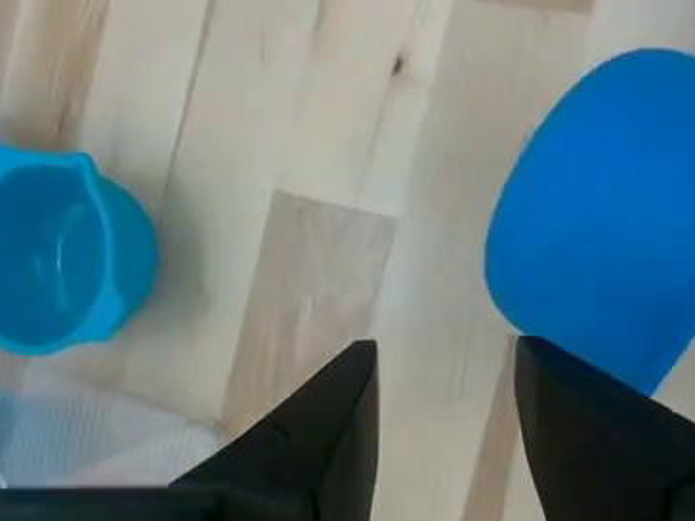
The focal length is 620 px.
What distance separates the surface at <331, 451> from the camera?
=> 6.6 centimetres.
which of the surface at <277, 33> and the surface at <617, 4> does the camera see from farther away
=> The surface at <277, 33>.
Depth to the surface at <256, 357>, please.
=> 22.0 centimetres.
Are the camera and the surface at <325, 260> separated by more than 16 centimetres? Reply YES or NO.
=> YES.
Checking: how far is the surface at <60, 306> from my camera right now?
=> 22.4 centimetres.
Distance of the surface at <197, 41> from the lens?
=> 23.2 centimetres.
